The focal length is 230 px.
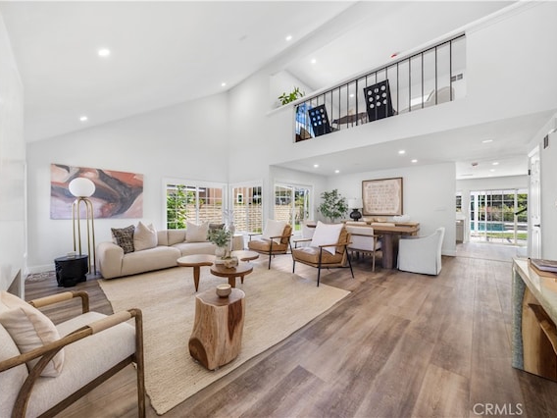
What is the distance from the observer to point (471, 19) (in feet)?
16.3

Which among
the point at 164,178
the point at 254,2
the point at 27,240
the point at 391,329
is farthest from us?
the point at 164,178

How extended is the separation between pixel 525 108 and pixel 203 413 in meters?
4.35

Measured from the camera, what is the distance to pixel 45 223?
399 centimetres

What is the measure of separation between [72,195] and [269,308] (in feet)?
14.3

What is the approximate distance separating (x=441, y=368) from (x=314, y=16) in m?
5.46

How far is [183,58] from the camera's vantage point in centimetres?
323

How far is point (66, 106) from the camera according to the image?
3.09 m

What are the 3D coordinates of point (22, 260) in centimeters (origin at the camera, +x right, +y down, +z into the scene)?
(-274, 55, 230)

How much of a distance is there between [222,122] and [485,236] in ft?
32.4

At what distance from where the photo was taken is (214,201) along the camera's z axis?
21.7 feet

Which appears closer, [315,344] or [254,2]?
[315,344]

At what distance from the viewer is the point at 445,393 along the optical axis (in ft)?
4.98

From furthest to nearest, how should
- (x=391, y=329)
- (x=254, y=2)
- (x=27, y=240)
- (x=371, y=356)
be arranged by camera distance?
(x=27, y=240) → (x=254, y=2) → (x=391, y=329) → (x=371, y=356)

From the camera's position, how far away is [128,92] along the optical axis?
3517 millimetres

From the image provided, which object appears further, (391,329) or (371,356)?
(391,329)

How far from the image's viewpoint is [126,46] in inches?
94.4

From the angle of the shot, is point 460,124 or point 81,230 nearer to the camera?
point 460,124

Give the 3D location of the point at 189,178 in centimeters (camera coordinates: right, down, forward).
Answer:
(-240, -83, 602)

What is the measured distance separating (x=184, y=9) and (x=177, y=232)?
13.0ft

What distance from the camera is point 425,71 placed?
6488 millimetres

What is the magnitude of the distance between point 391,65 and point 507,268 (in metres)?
4.40

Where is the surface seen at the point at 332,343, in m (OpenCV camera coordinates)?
(0.47, 1.18, 2.02)
